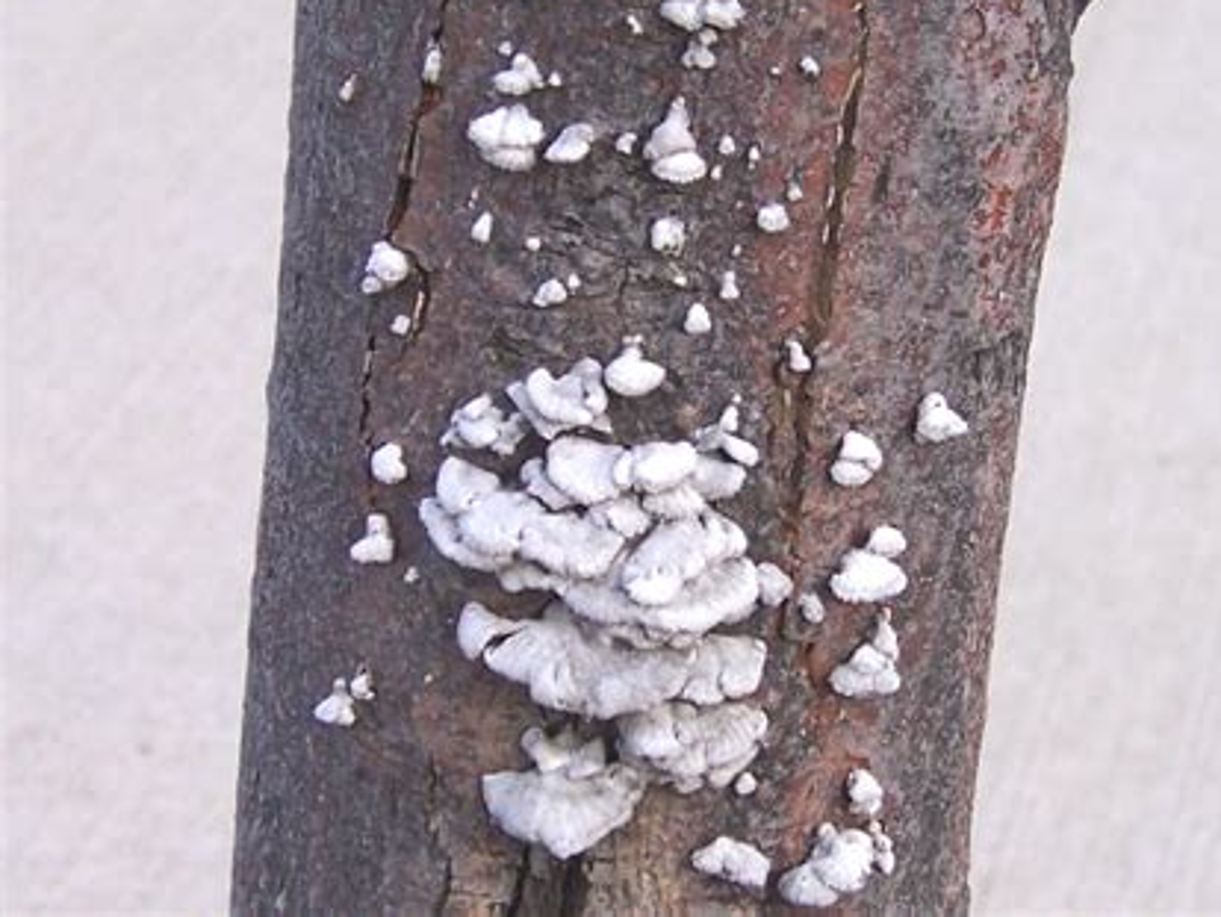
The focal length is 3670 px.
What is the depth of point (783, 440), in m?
0.68
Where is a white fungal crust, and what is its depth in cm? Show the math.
Position in the image: (609, 585)
Endpoints: (550, 372), (673, 785)
Span in pixels = √((673 - 550)² + (785 - 372)²) = 431 px
Real span ≈ 7.8 cm
Distance from the camera = focal length · real span / span in pixels = 3670 · 7.8 / 431 = 66.4 cm
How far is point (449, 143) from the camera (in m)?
0.67
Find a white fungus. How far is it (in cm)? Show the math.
Position in the image: (564, 797)
Endpoints: (488, 806), (644, 788)
Span in pixels = √((644 - 488)² + (806 - 788)²) = 157 px
Real span ≈ 3.0 cm
Distance from the camera = focal length · real span / span in pixels = 3670 · 3.0 / 157 = 70.1 cm
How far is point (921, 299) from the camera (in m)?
0.68
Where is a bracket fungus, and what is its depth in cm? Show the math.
Position in the image: (830, 868)
Endpoints: (788, 900), (871, 838)
Span in pixels = √((871 - 788)² + (900 - 838)²) = 104 px
Real span ≈ 2.0 cm
Distance from the camera = focal length · real span / span in pixels = 3670 · 2.0 / 104 = 70.6 cm
